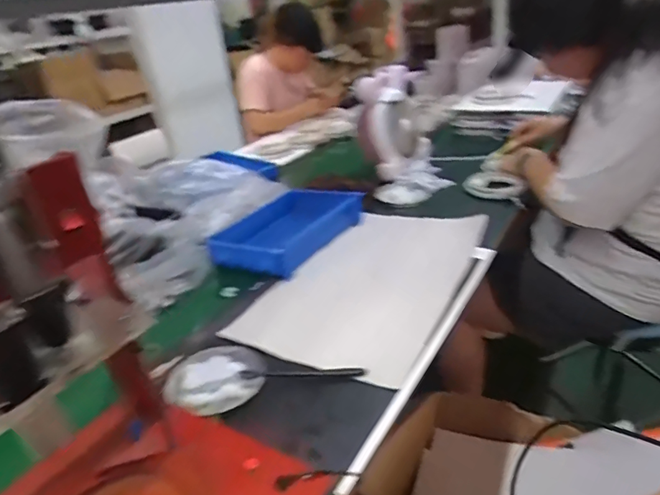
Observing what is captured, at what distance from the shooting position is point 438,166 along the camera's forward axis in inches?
55.81

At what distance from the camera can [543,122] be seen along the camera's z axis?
133.8cm

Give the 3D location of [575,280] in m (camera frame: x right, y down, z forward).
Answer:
(0.536, 0.071, 1.051)

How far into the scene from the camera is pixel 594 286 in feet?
3.41

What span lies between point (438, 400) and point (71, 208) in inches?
38.94

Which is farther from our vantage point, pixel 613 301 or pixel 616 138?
pixel 613 301

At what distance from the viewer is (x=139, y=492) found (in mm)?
446

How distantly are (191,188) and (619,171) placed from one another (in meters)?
0.92

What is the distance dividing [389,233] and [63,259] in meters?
0.72

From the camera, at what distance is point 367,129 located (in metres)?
1.31

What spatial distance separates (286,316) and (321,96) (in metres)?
1.30

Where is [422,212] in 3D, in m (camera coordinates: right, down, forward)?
(0.224, -0.085, 1.162)

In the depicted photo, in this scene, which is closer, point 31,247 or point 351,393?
point 31,247

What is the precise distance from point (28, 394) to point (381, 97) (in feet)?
3.58

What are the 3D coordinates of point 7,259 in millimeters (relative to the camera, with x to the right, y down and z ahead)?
(-231, 8, 346)

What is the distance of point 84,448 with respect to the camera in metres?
0.50

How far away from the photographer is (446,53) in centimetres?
252.6

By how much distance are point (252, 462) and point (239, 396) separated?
0.16 m

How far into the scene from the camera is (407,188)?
4.035ft

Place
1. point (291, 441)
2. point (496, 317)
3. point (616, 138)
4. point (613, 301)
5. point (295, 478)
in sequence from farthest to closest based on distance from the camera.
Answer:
point (496, 317) > point (613, 301) > point (616, 138) > point (291, 441) > point (295, 478)

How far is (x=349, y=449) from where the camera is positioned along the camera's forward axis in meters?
0.60

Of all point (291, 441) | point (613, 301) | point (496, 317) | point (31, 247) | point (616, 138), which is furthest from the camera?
point (496, 317)

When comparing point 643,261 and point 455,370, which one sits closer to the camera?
point 643,261
